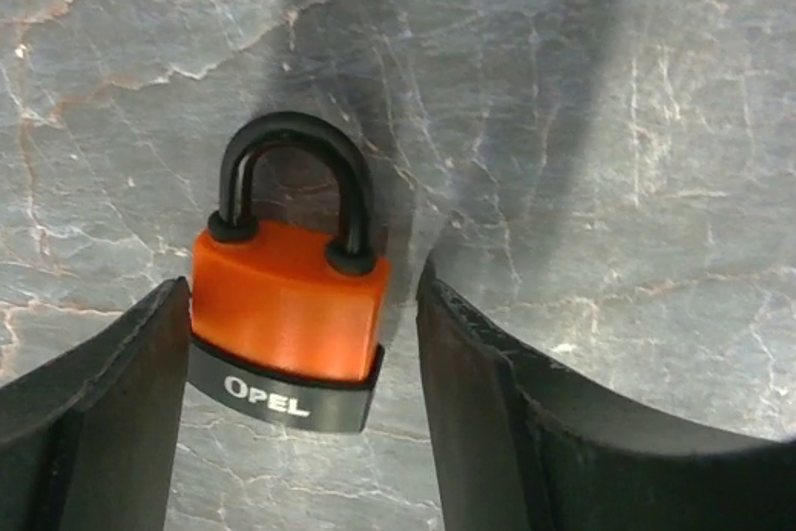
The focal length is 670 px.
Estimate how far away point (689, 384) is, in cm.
14.6
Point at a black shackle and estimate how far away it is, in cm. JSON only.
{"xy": [290, 129], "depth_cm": 12.9}
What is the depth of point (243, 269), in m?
0.137
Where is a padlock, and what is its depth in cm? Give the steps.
Pixel: (290, 283)
Endpoints: (194, 261), (389, 280)
Span in the image = √((389 - 194)² + (280 - 261)²) = 196 px
Real span ≈ 4.1 cm
Depth = focal length · real span / span in the image = 670 · 4.1 / 196 = 14.0 cm
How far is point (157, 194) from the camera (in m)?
0.156
